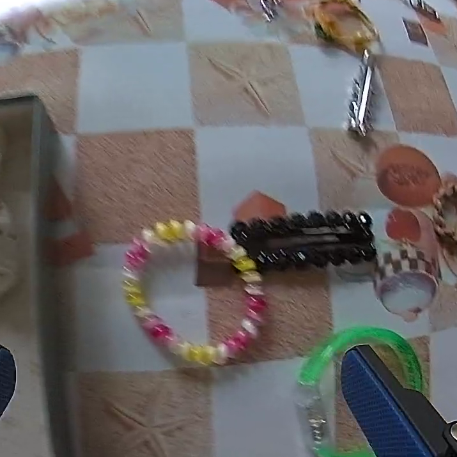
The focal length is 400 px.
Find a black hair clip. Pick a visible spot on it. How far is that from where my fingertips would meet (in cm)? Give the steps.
Where the fingertips would meet: at (177, 337), depth ≈ 13.1 cm
Black hair clip: at (331, 237), depth ≈ 19.8 cm
Ahead = object depth - fingertip depth = 19.8 - 13.1 = 6.7 cm
Right of the fingertips ≈ 8.1 cm
Down from the fingertips ≈ -3.3 cm
Straight-line distance = √(ahead² + right² + down²) = √(6.7² + 8.1² + (-3.3)²) = 11.0 cm
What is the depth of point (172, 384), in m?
0.18
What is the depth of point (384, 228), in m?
0.21
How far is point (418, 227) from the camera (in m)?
0.21
